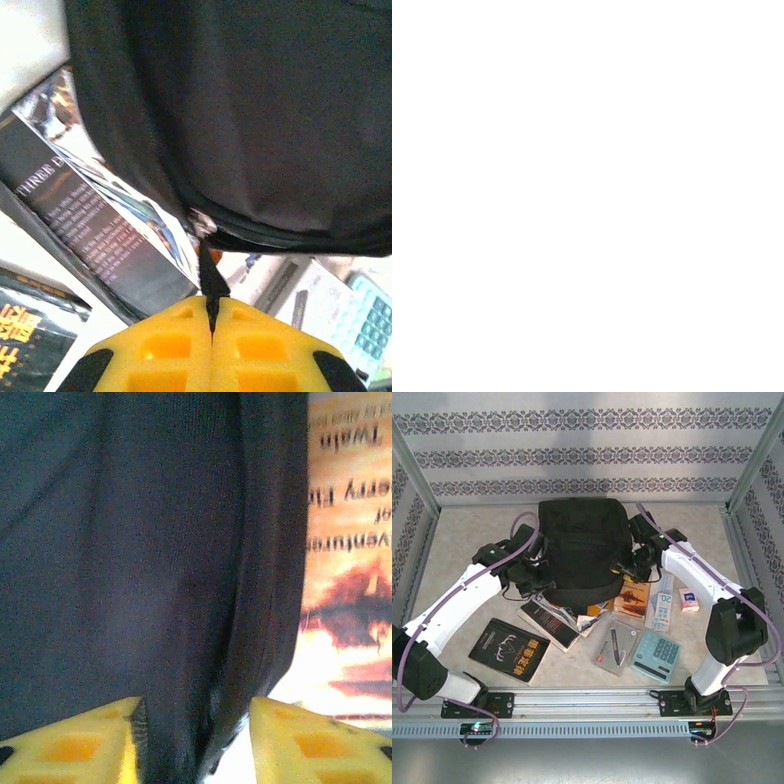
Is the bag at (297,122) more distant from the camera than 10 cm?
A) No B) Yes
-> B
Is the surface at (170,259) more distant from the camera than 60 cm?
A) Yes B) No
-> B
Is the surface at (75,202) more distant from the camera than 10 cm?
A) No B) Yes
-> B
